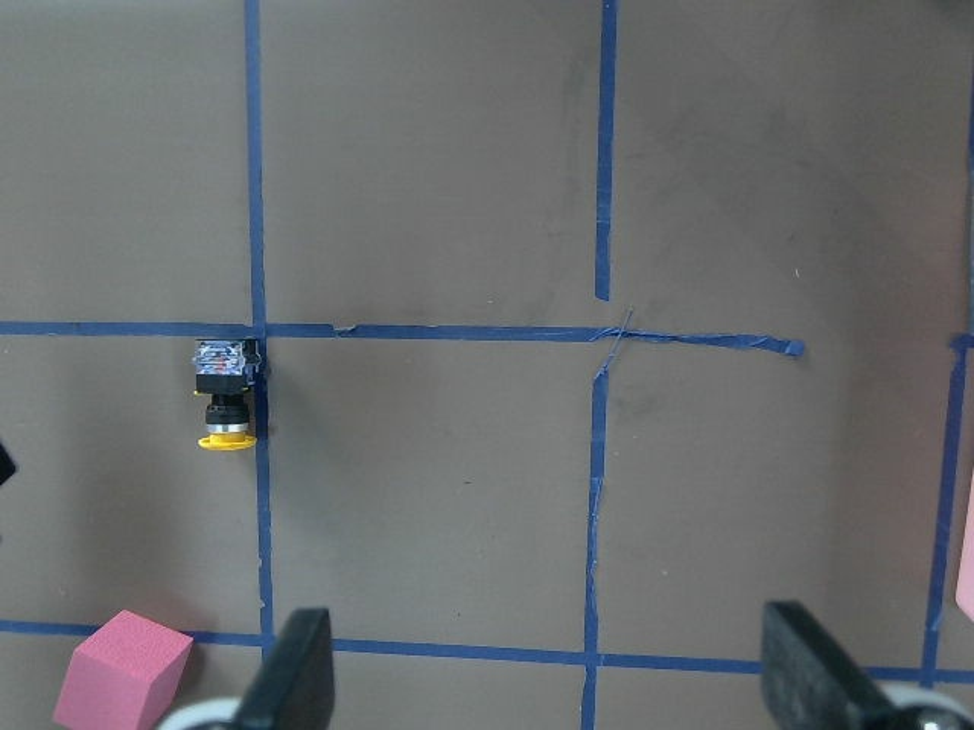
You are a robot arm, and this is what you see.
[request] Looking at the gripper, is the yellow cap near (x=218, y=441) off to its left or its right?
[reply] left
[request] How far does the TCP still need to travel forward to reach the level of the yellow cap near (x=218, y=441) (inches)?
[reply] 12.7
